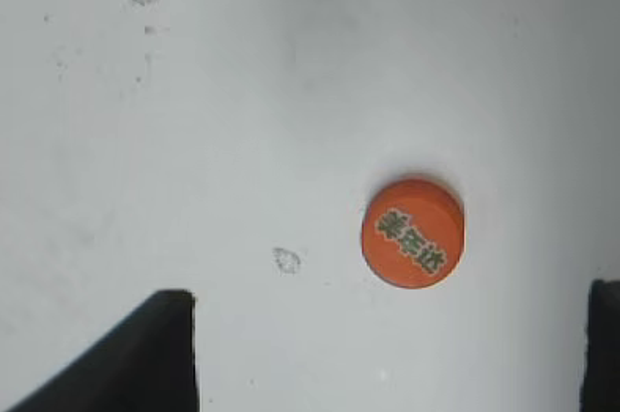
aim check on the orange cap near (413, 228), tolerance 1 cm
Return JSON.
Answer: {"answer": false}
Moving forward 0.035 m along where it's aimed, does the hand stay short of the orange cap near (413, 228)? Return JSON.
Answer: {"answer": true}
